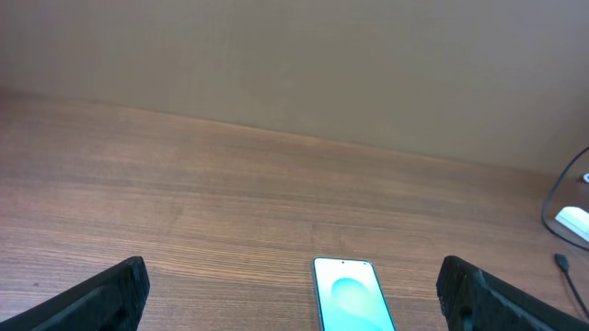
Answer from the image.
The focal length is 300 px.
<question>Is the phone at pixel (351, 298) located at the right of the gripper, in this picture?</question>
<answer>yes</answer>
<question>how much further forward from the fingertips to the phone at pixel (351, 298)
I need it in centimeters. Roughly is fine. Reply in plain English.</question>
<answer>Depth-wise, along the approach, the phone at pixel (351, 298) lies in front of the fingers by 13 cm.</answer>
